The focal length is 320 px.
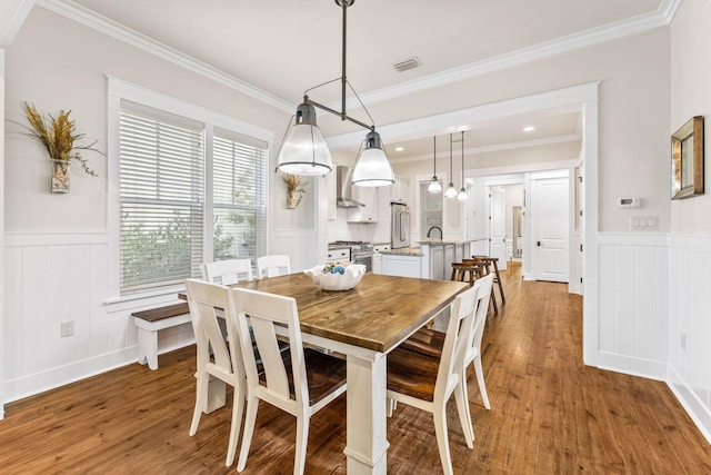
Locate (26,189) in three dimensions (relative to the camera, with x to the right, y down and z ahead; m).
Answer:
(-2.25, -0.33, 2.20)

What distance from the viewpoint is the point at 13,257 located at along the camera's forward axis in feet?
7.04

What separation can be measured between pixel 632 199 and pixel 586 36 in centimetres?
139

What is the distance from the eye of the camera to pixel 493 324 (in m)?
3.77

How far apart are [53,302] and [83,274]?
0.83 feet

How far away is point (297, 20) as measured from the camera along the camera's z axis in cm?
249

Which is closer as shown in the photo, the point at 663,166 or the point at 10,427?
the point at 10,427

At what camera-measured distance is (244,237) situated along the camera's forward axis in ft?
12.3

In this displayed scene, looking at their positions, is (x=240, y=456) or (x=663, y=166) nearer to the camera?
(x=240, y=456)

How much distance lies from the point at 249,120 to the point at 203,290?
9.02ft

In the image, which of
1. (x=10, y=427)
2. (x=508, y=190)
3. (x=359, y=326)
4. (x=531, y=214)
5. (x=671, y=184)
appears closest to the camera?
(x=359, y=326)

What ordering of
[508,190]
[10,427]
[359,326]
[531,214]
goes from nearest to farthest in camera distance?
[359,326] < [10,427] < [531,214] < [508,190]

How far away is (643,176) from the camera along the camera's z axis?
2.51 metres

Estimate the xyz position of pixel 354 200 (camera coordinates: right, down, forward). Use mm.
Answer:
(-10, -662, 5809)

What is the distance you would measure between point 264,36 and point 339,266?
6.82 feet

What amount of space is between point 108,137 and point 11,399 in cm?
195

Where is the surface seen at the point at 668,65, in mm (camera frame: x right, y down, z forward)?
(2362, -1301, 2430)

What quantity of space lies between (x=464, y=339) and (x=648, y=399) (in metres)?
1.67

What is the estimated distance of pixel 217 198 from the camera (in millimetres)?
3453

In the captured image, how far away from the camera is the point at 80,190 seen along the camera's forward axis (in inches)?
96.5

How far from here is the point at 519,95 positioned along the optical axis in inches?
118

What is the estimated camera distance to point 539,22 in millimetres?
2520
